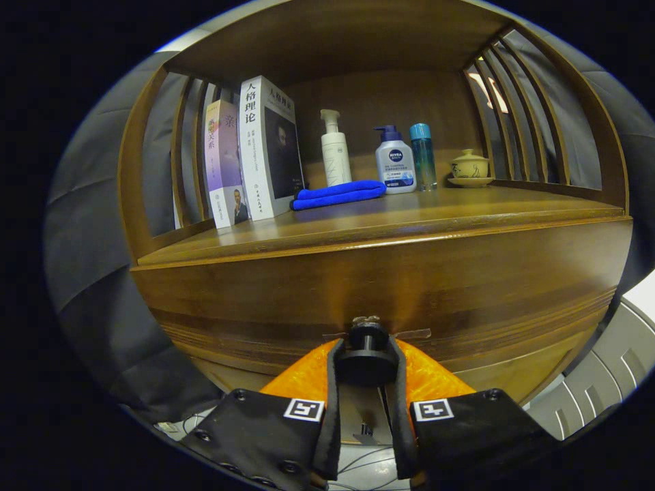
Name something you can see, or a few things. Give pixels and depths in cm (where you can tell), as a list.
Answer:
- folded blue cloth (338,194): 31.3 cm
- white pump bottle (333,148): 34.5 cm
- drawer knob (366,355): 10.4 cm
- teal bottle (422,154): 32.4 cm
- countertop (420,211)
- blue pump (394,163): 32.5 cm

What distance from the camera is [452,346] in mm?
127

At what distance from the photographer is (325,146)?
351 mm

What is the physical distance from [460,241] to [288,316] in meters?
0.13

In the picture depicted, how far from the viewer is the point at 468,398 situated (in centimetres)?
5.1

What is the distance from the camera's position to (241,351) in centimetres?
17.7

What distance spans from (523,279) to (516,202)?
0.293ft

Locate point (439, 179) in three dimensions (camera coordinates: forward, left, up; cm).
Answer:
(41.1, -22.8, 16.6)

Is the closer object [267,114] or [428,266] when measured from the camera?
[428,266]

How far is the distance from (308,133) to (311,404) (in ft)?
1.70

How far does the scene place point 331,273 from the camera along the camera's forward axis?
0.436 feet

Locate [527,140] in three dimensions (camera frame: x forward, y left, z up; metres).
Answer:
(0.209, -0.304, 0.207)

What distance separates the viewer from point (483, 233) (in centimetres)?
10.4

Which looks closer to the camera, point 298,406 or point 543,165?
point 298,406

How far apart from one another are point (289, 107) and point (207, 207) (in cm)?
26.1

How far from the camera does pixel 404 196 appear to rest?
0.933 ft

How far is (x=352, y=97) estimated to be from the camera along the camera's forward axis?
398mm

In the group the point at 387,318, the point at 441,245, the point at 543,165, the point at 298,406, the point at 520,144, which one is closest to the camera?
the point at 298,406
